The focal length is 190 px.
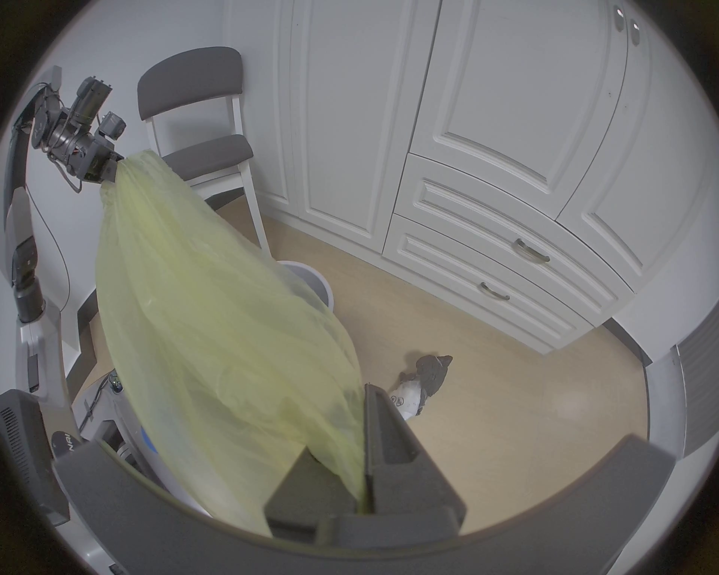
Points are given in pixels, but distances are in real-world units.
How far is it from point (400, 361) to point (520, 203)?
1.737 ft

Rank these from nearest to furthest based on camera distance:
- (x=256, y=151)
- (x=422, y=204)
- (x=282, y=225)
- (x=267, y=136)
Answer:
(x=422, y=204) < (x=267, y=136) < (x=256, y=151) < (x=282, y=225)

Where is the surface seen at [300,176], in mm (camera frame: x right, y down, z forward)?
(-213, -410, 630)

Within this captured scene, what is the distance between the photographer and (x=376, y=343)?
58.4cm

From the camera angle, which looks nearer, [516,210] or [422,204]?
[516,210]

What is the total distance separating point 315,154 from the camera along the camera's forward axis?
0.540m

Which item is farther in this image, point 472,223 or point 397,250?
point 397,250

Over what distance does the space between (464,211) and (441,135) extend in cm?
19.5

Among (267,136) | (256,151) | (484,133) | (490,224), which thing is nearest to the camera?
(484,133)

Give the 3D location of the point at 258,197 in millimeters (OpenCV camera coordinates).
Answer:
(-488, -447, 828)

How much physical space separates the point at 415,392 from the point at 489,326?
438 millimetres

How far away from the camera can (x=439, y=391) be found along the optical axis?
50.5 centimetres

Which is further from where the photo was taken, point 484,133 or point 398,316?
point 398,316

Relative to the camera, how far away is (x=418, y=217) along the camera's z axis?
527 millimetres

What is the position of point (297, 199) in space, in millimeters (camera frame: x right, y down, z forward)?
(-250, -361, 722)

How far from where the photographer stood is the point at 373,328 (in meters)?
0.614

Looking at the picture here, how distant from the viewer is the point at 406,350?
578 mm

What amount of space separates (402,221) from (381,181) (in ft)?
0.435

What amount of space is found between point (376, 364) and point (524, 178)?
2.004 feet

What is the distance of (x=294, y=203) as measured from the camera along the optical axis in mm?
746

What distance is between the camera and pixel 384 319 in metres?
0.636

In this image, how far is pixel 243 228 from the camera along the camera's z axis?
0.849 m

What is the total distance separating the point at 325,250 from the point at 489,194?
2.052 ft
